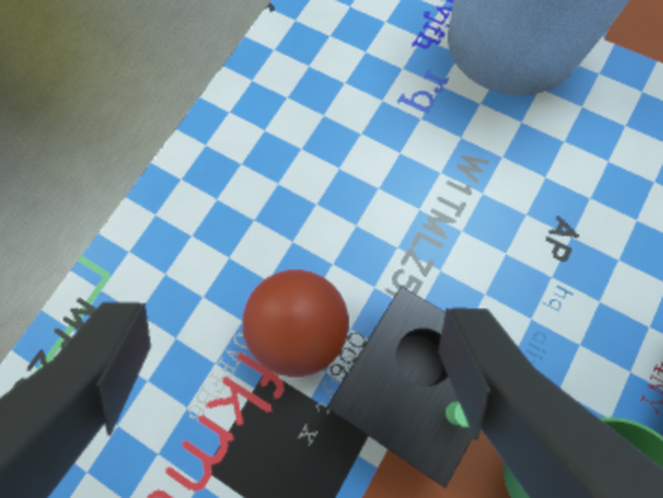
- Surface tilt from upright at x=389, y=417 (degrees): 90
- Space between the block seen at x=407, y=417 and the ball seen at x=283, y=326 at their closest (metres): 0.007
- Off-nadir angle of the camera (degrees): 18
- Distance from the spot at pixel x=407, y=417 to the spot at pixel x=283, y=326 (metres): 0.062
